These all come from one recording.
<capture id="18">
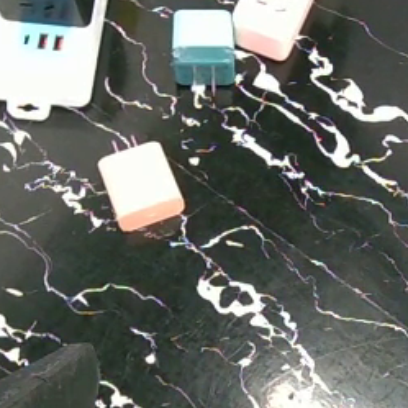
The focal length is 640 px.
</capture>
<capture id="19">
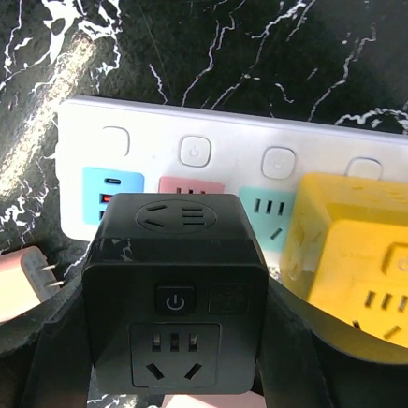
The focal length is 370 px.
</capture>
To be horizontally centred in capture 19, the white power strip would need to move right.
